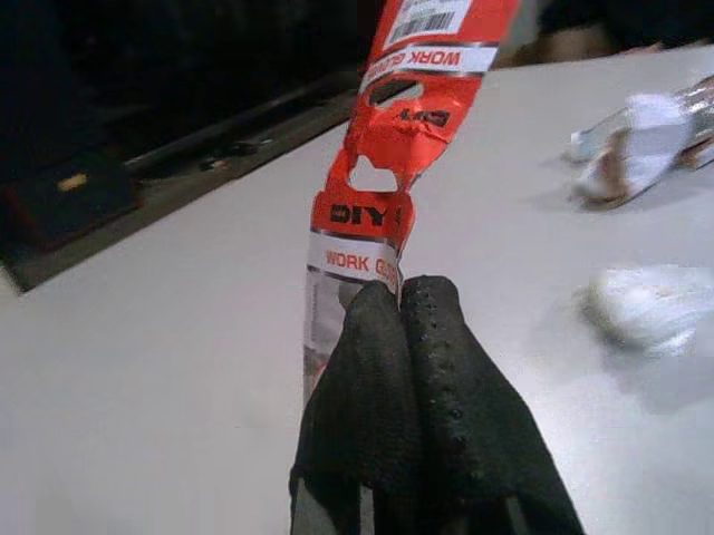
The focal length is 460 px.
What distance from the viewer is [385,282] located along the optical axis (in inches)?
4.22

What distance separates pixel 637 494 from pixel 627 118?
11.32 inches

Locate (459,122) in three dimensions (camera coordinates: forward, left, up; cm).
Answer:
(10.0, -2.1, 3.2)

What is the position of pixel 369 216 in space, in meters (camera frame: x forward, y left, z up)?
(0.114, -0.002, 0.013)

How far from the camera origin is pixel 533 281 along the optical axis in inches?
11.88

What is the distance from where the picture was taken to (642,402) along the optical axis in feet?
0.684

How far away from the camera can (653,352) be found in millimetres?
229

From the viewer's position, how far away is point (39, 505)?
0.782 feet

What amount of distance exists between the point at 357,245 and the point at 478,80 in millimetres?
47

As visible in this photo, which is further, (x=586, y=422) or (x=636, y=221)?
(x=636, y=221)

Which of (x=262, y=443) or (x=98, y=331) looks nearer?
(x=262, y=443)

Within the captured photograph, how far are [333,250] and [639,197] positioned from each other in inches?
13.03

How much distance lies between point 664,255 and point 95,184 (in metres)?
0.943

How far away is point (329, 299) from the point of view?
4.82 inches

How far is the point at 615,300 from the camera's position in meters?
0.239

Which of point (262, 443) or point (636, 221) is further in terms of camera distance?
point (636, 221)

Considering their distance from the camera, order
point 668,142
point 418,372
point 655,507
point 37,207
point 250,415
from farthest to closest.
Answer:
point 37,207 > point 668,142 > point 250,415 > point 655,507 > point 418,372

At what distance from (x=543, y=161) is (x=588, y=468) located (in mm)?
342

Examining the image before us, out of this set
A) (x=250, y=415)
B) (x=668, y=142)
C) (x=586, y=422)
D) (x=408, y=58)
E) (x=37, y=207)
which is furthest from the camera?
(x=37, y=207)

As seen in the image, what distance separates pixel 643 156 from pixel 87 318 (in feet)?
1.566

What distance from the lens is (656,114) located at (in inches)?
13.00

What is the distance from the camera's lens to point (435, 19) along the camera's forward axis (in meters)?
0.105

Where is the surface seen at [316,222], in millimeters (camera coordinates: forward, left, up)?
(125, 13, 13)
